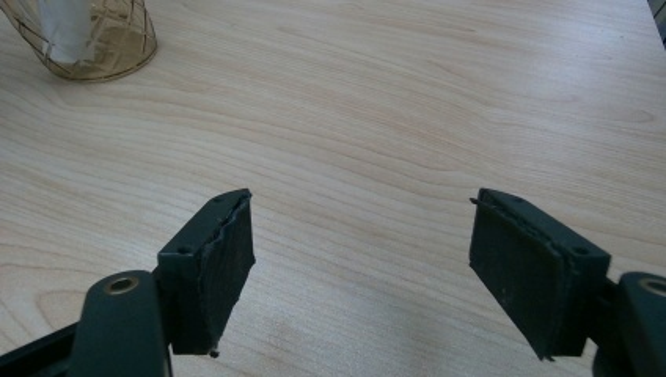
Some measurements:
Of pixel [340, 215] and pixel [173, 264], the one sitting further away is pixel [340, 215].
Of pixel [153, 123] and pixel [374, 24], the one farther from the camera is pixel [374, 24].
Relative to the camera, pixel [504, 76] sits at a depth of 23.2 cm.
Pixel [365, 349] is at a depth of 12.5 cm.
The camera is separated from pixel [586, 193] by 17.2 cm.
